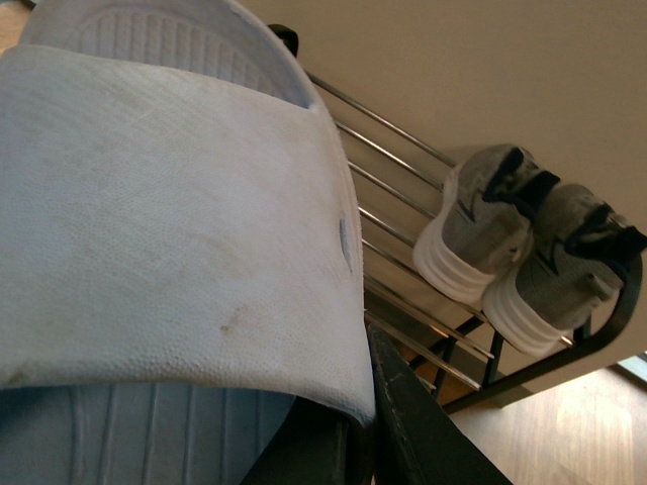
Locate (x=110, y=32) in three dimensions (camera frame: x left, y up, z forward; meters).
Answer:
(0.058, 0.059, 0.109)

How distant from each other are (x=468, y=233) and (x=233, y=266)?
35.4cm

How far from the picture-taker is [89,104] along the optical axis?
67 millimetres

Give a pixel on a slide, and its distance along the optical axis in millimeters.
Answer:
(173, 232), 60 millimeters

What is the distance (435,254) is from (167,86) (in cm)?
37.4

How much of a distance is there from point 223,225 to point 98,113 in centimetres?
2.9

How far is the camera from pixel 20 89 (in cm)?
7.0

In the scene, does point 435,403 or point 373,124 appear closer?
point 435,403

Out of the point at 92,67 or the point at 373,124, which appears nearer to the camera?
the point at 92,67

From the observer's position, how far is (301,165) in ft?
0.276

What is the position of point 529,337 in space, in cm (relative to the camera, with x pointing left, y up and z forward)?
(-18.8, -8.3, 36.6)

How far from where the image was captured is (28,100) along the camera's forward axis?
0.222 feet

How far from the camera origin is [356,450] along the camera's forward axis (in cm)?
7.1

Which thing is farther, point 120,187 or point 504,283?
point 504,283

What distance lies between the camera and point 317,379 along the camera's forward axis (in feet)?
0.213

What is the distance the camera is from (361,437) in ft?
0.232

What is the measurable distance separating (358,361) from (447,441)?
2.0 cm

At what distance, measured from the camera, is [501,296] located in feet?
1.250
